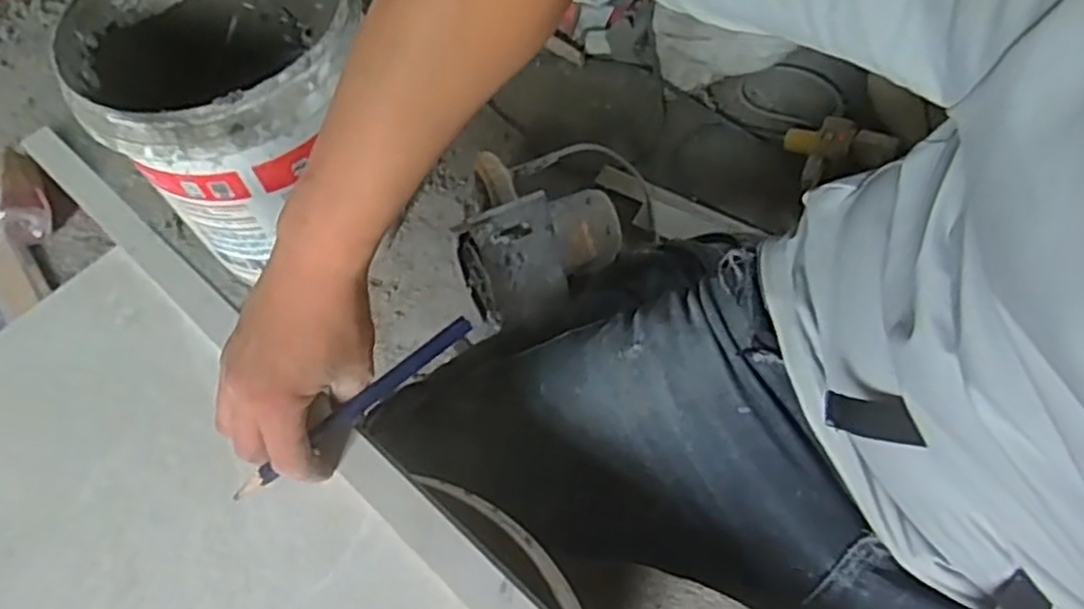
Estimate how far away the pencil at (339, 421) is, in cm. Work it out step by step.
Opposite edges: (234, 500), (470, 321)
Real span across the view: about 17.9 cm
Span in the image = sqrt((470 - 234)^2 + (500 - 321)^2) = 296 px
Focal length: about 750 px
Depth = focal length * real span / span in the image = 750 * 17.9 / 296 = 45.4 cm
